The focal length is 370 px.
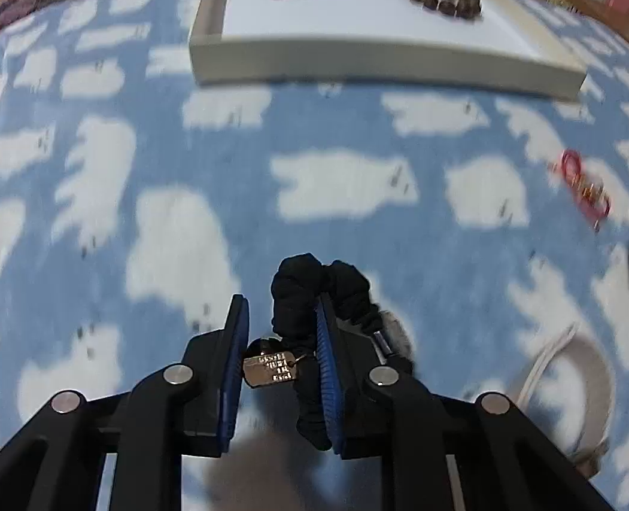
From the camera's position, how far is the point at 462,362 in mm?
147

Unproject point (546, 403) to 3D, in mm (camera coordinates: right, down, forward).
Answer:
(109, 71, 138)

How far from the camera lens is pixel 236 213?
0.175 m

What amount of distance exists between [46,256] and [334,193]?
15.3 centimetres

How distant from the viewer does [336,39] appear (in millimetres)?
202

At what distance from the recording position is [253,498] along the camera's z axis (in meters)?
0.116

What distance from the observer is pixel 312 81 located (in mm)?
231

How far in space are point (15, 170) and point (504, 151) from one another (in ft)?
1.049

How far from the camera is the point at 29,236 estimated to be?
15.6cm

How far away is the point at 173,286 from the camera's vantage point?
6.06 inches

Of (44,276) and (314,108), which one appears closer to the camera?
(44,276)

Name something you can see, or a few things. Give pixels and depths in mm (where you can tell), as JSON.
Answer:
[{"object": "black fabric bracelet", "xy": [299, 286]}, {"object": "little metal tag", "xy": [268, 368], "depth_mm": 100}]

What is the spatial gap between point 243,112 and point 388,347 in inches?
6.43

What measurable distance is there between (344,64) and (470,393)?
0.205 meters

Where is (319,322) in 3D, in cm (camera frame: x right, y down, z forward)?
(0.2, 1.9, 10.6)

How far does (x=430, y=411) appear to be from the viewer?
0.220ft

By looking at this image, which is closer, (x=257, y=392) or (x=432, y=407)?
(x=432, y=407)

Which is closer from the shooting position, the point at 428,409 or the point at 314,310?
the point at 428,409
